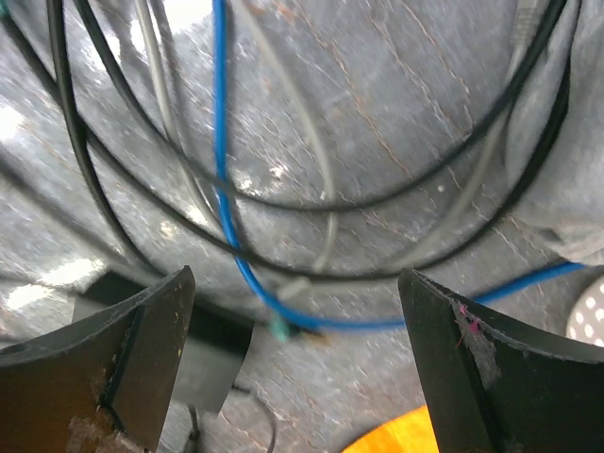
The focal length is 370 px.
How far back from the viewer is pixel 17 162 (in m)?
0.22

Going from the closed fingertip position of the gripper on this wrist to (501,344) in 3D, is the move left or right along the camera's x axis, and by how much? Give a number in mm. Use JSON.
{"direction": "right", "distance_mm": 44}

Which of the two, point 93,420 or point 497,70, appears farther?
point 497,70

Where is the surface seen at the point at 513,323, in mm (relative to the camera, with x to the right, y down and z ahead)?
(52, 23, 90)

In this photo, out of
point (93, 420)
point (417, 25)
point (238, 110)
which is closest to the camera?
point (93, 420)

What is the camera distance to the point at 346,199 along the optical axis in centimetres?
21.6

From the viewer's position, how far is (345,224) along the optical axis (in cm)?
22.2

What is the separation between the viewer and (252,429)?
30.1 cm

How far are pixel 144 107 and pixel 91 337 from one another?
0.15 metres

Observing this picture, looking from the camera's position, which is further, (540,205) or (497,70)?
(540,205)

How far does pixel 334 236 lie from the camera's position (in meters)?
0.23

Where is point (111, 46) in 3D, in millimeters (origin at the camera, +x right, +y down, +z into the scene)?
(-98, -94, 190)

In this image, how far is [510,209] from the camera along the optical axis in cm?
21.0

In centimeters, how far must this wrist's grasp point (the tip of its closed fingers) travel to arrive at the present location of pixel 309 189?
7.9

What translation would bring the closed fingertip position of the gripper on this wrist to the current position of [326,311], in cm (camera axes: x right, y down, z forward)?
(1.9, 3.6, 10.0)

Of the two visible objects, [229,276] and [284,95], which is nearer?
[284,95]

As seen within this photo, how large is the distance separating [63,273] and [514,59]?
0.978ft

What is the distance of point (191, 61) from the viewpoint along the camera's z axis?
7.50 inches

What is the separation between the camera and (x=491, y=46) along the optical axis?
0.587 ft

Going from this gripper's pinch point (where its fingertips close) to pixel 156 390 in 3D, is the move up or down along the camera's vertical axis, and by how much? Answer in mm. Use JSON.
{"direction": "down", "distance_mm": 29}

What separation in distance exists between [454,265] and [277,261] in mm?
110

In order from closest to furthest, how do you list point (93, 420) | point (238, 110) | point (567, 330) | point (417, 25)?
point (93, 420) < point (417, 25) < point (238, 110) < point (567, 330)

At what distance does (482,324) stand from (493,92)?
14.6cm

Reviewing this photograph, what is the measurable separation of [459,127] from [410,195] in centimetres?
4.4

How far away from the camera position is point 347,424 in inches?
11.46

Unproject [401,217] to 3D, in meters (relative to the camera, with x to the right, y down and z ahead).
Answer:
(0.060, -0.006, 0.218)

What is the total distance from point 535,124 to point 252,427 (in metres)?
0.29
